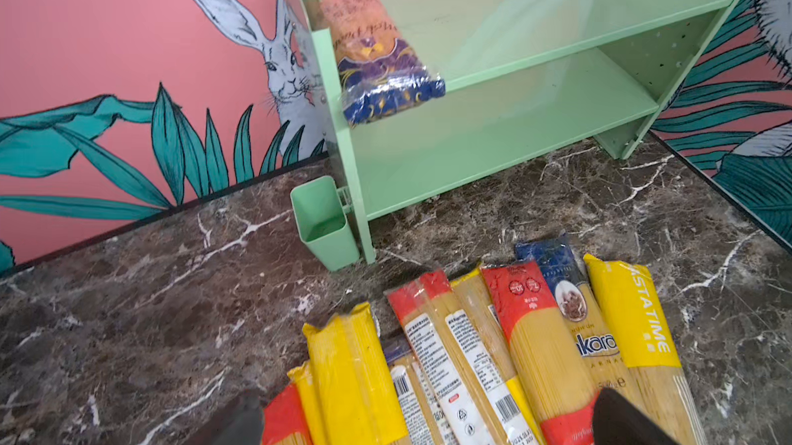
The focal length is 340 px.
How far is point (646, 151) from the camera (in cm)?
64.5
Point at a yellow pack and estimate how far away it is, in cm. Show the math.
Pixel: (625, 292)
Endpoints: (605, 320), (659, 301)
Size in pixels = √((659 - 605)² + (320 - 301)²) = 57 px
Real size ≈ 8.0 cm
Depth = focal length × real size / size in pixels = 340 × 8.0 / 57 = 47.7 cm
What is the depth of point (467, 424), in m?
0.370
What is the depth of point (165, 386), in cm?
42.7
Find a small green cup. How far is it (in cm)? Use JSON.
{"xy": [323, 242], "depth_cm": 43.2}
